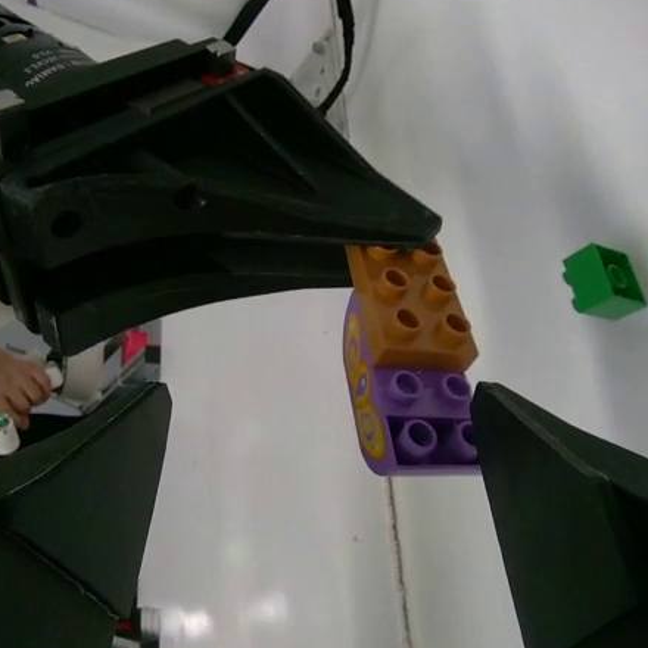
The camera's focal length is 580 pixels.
<question>With the gripper opened to 1 cm, will the green brick at (x=600, y=274) fit between the fingers?</question>
<answer>nope</answer>
<question>Teleop here, how wide is the orange brick at (x=413, y=314) so I can set the jaws, in cm? Just the number.</question>
<answer>3.1</answer>
<question>Which one's further back, the green brick at (x=600, y=274) or the orange brick at (x=413, y=314)?</question>
<answer>green brick</answer>
